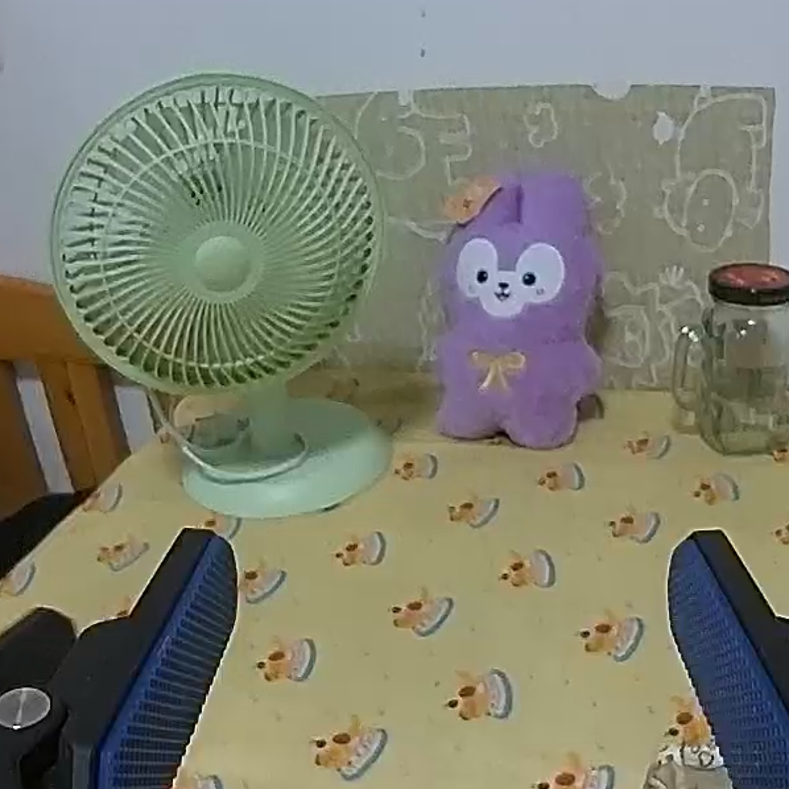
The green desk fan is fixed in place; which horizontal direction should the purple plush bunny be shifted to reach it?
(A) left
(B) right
A
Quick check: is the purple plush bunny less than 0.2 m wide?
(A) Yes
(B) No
A
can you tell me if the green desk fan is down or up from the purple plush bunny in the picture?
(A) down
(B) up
B
